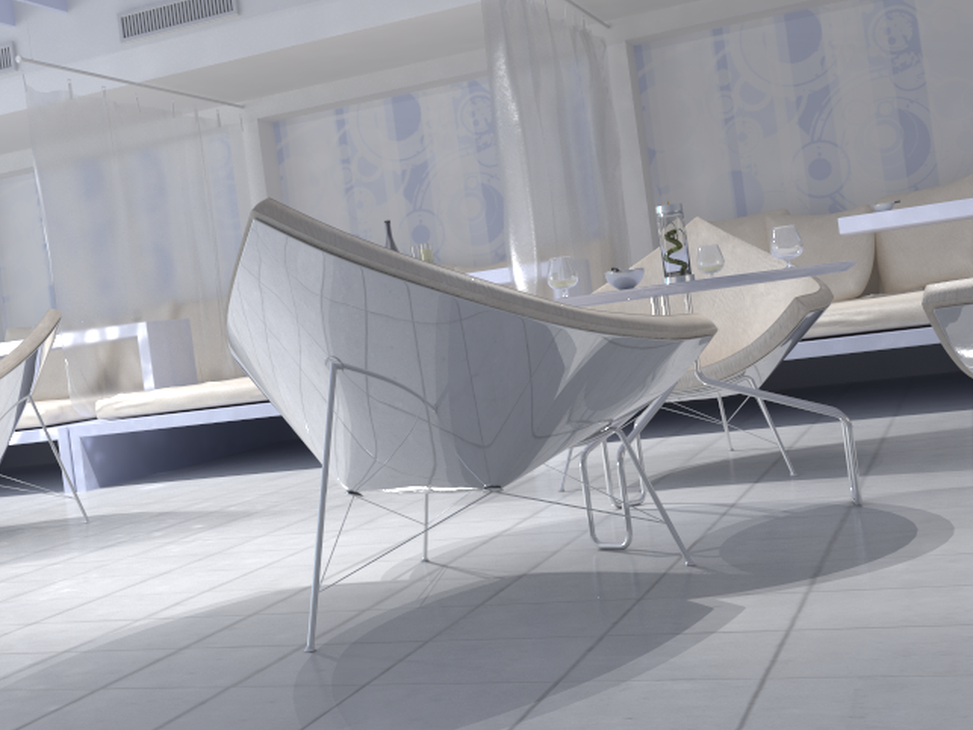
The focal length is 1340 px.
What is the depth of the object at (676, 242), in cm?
309.0
